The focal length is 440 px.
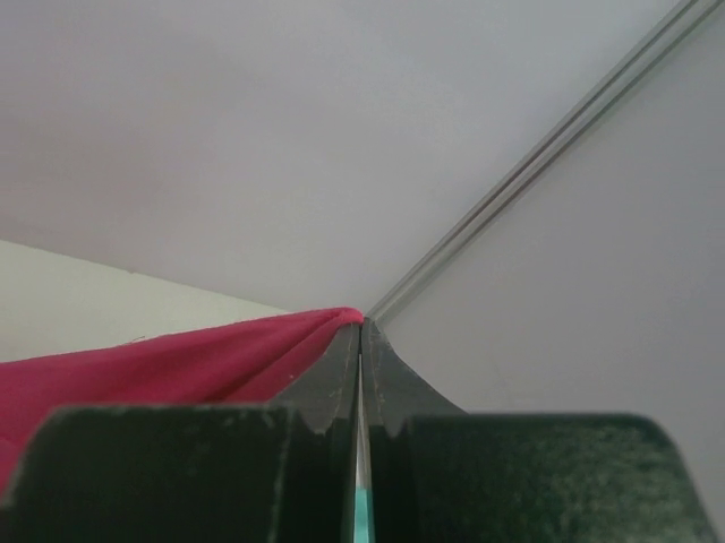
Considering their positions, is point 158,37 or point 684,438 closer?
point 684,438

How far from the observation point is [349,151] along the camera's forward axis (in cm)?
60.0

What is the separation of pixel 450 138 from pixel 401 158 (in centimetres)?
7.2

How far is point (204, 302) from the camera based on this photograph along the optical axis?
0.76m

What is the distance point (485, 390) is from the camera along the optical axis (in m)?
0.62

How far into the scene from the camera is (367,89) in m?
0.54

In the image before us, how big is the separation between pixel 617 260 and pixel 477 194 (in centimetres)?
24.5

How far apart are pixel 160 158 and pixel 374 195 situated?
0.976 feet

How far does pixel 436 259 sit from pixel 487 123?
0.25m

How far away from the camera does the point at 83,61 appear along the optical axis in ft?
1.53

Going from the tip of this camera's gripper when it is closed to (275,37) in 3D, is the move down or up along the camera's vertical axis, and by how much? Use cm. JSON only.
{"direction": "up", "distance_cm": 27.8}

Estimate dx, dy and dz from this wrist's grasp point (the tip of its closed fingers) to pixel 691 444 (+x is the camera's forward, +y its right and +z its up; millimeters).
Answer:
(254, 304, -137)

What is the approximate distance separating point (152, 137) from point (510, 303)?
525 millimetres

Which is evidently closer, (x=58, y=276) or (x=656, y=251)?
(x=656, y=251)

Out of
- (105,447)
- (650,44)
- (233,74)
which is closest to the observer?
(105,447)

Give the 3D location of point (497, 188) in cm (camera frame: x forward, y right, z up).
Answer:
(68.9, 20.9, 13.9)

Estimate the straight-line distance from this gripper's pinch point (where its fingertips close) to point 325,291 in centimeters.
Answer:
68.1

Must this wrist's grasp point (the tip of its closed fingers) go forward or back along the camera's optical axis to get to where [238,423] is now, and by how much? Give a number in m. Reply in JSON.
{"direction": "back", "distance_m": 0.116}

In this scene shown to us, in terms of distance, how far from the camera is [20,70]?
1.530 ft

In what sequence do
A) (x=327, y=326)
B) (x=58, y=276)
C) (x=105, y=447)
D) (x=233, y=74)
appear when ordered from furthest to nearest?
(x=58, y=276) → (x=233, y=74) → (x=327, y=326) → (x=105, y=447)

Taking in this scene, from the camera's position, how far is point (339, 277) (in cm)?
80.4

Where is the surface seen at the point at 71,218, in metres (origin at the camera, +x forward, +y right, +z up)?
(0.618, -0.412, 0.083)

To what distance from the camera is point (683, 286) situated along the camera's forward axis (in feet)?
1.47

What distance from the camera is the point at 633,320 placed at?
1.577ft

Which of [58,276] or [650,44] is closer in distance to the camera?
[650,44]

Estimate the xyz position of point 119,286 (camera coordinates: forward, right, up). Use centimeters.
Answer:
(68.9, -38.4, -1.5)

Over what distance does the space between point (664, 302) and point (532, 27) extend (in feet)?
1.12
